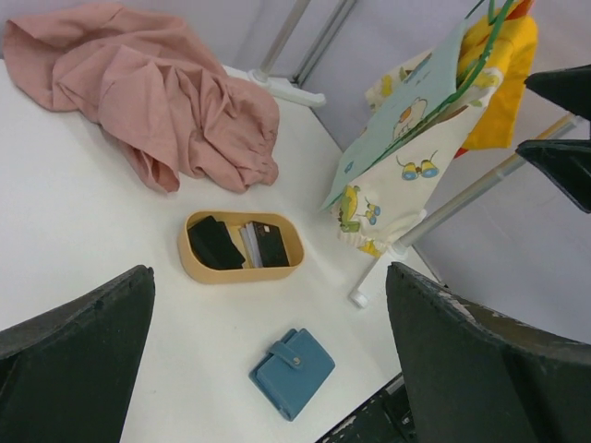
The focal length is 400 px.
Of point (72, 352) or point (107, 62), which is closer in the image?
point (72, 352)

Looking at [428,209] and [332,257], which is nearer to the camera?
[332,257]

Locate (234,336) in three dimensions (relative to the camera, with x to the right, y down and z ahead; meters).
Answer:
(-0.081, 0.151, 0.521)

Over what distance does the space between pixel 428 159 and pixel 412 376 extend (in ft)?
1.37

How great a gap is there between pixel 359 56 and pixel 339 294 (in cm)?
60.1

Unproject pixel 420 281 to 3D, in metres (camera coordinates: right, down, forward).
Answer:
(0.037, 0.018, 0.120)

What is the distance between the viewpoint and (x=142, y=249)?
52.6 centimetres

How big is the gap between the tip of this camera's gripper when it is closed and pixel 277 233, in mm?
497

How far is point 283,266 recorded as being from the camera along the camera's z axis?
60.6cm

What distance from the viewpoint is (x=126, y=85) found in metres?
0.56

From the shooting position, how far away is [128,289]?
119 millimetres

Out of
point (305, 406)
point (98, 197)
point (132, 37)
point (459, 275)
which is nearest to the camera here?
point (305, 406)

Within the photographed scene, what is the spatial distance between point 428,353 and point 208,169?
1.869ft

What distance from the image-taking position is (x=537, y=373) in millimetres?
65

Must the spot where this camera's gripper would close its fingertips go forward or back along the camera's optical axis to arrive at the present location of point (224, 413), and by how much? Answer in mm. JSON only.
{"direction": "forward", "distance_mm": 310}

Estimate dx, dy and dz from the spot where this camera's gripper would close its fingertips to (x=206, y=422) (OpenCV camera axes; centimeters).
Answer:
(-9.1, 20.8, 29.4)

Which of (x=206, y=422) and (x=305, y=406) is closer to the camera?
(x=206, y=422)

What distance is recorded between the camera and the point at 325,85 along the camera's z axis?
40.99 inches

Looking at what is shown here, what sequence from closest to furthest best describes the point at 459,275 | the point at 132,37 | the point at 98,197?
the point at 98,197 < the point at 132,37 < the point at 459,275

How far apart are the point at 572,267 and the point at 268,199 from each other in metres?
0.56

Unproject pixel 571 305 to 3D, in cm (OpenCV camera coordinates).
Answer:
(50.8, 15.6, 75.9)

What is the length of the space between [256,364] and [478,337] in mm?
469

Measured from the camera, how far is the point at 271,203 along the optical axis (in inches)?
27.82

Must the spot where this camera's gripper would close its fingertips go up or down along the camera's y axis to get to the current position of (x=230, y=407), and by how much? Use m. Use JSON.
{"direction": "down", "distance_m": 0.201}

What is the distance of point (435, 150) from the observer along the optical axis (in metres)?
0.49

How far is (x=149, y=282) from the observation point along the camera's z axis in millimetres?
138

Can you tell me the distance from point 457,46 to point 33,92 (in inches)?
23.75
